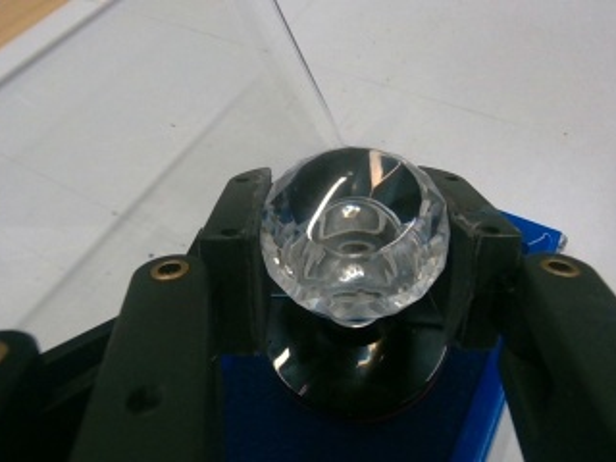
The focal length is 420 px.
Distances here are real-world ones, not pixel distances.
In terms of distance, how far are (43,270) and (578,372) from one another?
0.594ft

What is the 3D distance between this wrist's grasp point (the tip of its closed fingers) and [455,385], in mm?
59

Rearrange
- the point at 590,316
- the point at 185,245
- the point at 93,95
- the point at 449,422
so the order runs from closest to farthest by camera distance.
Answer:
the point at 590,316, the point at 449,422, the point at 185,245, the point at 93,95

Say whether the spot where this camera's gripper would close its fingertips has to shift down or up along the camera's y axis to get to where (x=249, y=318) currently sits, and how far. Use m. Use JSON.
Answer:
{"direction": "down", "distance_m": 0.022}

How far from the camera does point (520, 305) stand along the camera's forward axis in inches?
2.91

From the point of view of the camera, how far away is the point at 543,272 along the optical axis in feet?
0.237

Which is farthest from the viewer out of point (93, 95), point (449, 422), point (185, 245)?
point (93, 95)

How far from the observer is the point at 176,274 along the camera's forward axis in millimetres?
76

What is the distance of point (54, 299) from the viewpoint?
0.160m

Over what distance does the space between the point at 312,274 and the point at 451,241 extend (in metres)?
0.030

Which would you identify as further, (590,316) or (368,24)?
(368,24)

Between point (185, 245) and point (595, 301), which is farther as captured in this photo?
point (185, 245)

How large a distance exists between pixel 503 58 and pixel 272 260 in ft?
0.615

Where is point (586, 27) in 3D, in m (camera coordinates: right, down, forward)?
(0.149, -0.109, 0.217)

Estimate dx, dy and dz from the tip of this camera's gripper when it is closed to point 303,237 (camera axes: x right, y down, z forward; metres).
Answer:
(-0.009, 0.006, -0.017)

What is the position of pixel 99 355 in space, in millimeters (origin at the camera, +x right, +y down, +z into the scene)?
(-36, 21, 72)

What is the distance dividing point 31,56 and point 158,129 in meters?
0.114

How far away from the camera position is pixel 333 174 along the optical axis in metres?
0.097

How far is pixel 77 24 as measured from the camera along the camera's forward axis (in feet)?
0.868

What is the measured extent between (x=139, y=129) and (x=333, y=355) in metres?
0.160

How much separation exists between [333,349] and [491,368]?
5.1 cm

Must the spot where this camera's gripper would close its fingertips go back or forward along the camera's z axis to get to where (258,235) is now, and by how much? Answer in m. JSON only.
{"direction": "back", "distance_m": 0.021}

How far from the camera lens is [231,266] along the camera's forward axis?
80mm

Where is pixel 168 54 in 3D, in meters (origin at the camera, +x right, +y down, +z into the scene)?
(-0.079, -0.099, 0.238)

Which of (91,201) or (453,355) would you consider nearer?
(453,355)

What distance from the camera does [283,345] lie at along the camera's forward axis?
0.100 m

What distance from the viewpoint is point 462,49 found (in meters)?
0.217
